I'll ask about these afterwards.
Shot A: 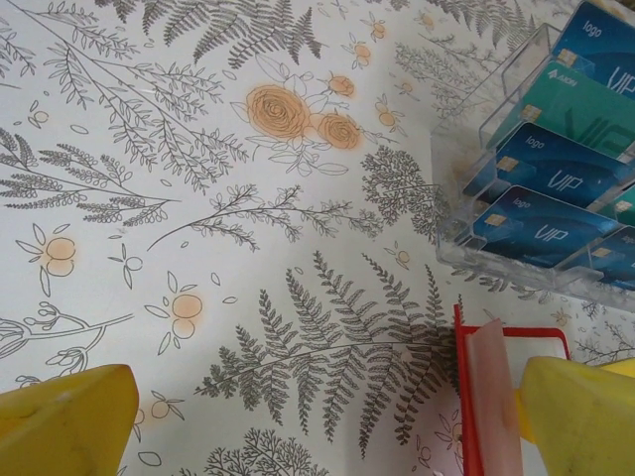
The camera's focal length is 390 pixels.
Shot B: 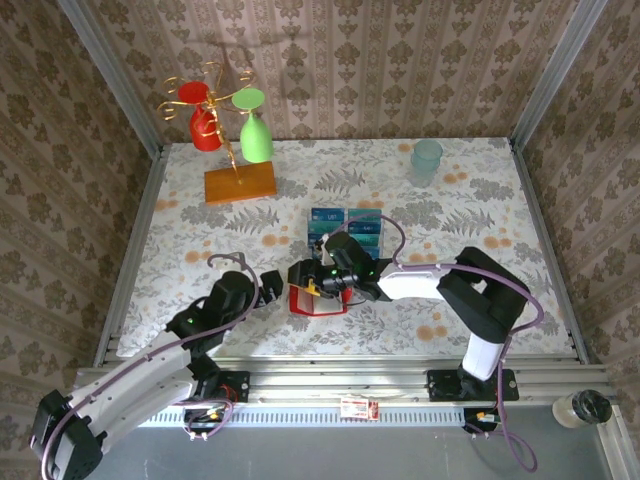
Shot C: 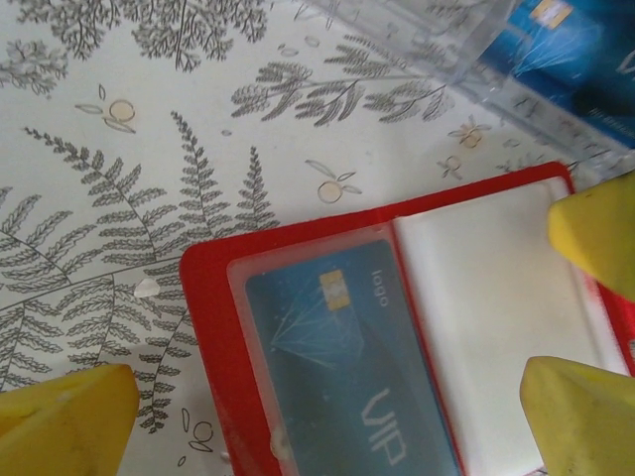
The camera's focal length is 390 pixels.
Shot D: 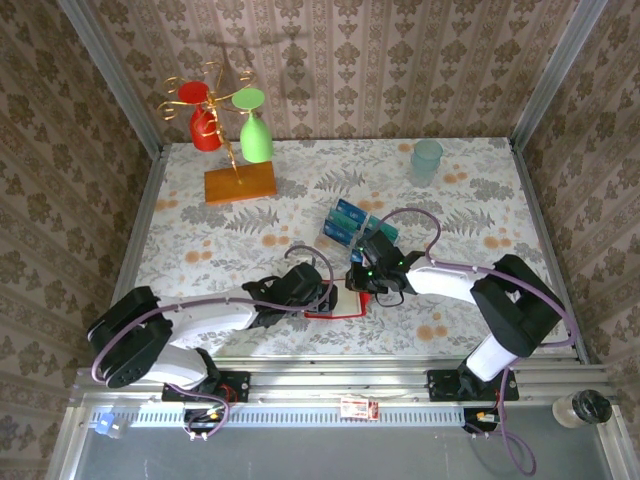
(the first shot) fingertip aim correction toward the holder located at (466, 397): Right 67 mm and down 75 mm
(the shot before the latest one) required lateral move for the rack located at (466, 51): Right
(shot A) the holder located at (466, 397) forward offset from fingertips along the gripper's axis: 62 mm
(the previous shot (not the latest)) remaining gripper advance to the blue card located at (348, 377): 13 mm
